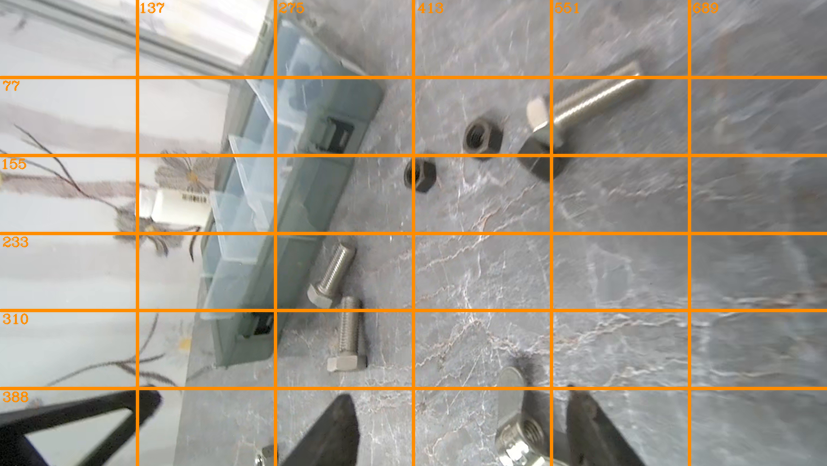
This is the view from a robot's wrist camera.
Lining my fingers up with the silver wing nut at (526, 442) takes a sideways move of 3.0 cm to the right.
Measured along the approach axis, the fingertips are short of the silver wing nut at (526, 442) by 3.9 cm.
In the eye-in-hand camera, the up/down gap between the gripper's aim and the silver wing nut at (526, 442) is 7.3 cm down.
